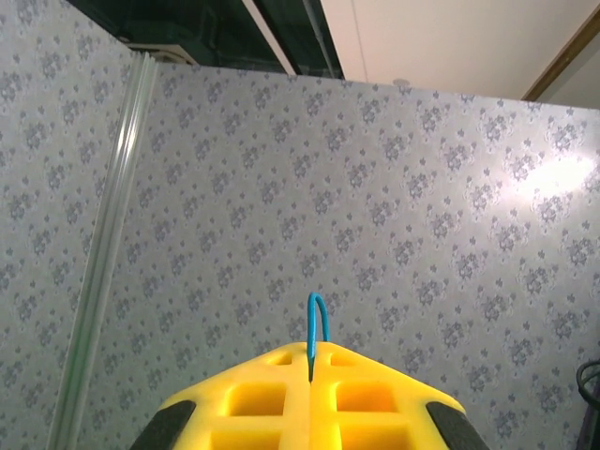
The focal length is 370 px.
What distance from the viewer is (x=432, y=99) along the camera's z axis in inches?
27.46

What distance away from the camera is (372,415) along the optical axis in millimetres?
60

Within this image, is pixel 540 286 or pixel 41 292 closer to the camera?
pixel 540 286

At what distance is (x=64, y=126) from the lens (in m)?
0.697

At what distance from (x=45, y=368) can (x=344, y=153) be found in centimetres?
77.0

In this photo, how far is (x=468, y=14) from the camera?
202.3 centimetres

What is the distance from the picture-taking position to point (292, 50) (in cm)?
343.3

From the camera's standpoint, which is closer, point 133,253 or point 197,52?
point 133,253

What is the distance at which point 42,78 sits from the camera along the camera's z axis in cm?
64.0

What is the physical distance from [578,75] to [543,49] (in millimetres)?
408

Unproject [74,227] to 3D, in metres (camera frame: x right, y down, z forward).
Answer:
(-0.483, 0.004, 0.766)

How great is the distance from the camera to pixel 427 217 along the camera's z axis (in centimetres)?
69.2

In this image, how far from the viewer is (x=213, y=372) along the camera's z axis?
2.544 feet

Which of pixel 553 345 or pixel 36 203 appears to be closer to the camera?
pixel 553 345

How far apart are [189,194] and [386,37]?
2.154 meters

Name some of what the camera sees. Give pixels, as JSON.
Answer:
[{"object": "blue strand", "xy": [310, 324]}]

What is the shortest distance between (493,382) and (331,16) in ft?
7.675

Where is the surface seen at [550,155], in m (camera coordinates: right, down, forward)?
(0.439, -0.126, 0.649)
